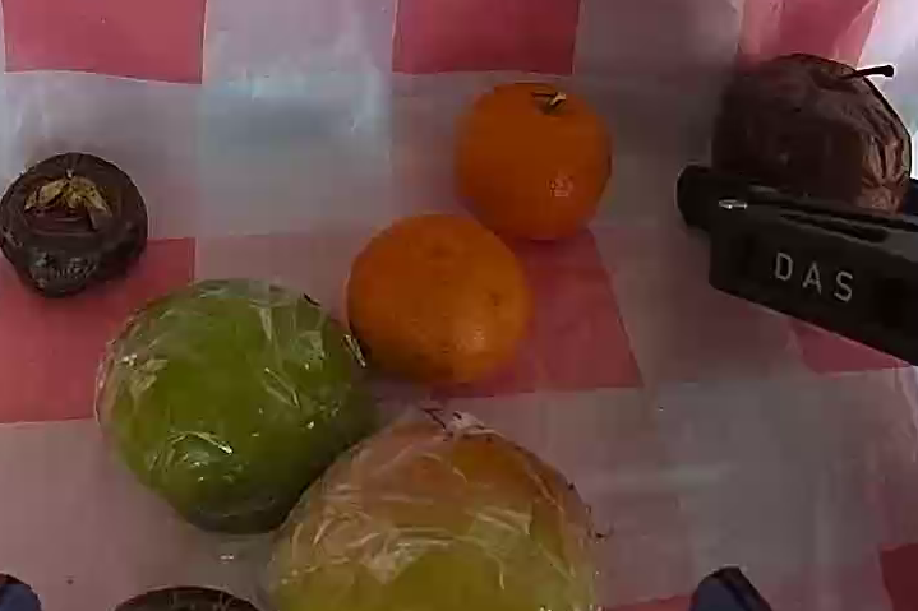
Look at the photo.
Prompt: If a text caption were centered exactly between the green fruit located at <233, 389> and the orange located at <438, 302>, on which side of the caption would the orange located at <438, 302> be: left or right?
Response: Right.

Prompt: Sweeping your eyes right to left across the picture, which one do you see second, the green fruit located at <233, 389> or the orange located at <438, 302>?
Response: The green fruit.

